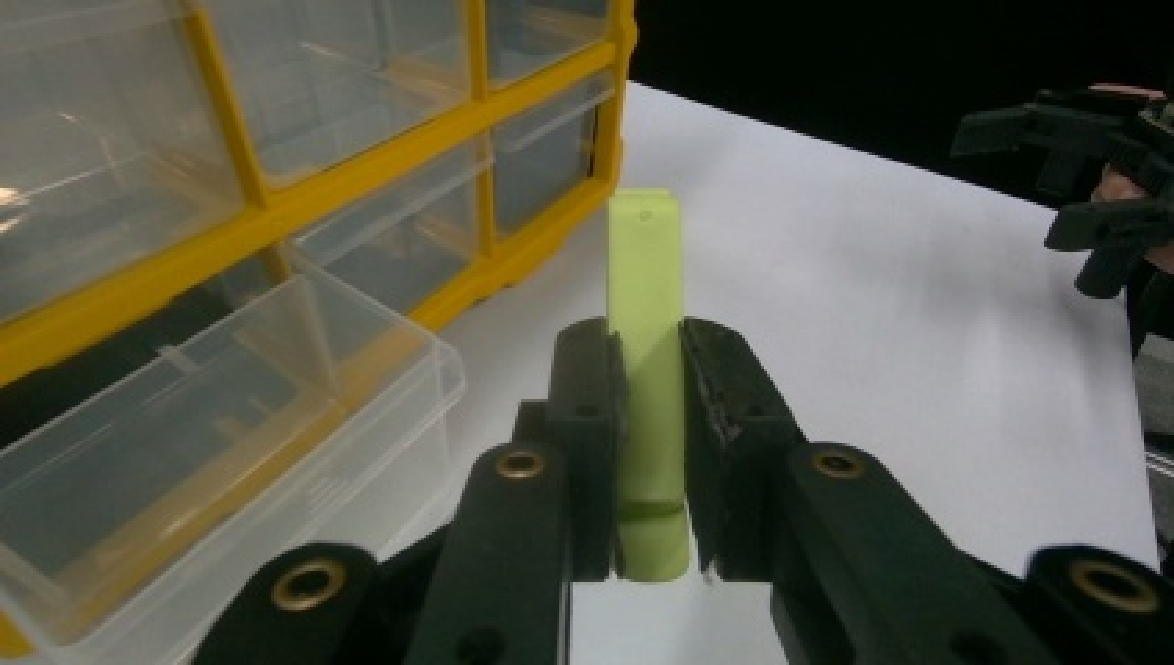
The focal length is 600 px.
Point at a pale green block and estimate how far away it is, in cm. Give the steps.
Pixel: (646, 289)
Edges: (643, 192), (651, 579)
Size in the image = √((651 − 643)² + (579 − 192)²) = 387 px
Physical size ≈ 5.8 cm
Depth = focal length × physical size ÷ size in the image = 600 × 5.8 ÷ 387 = 9.0 cm
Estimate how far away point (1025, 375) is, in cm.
35.8
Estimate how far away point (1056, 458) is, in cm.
31.5
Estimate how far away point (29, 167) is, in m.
0.154
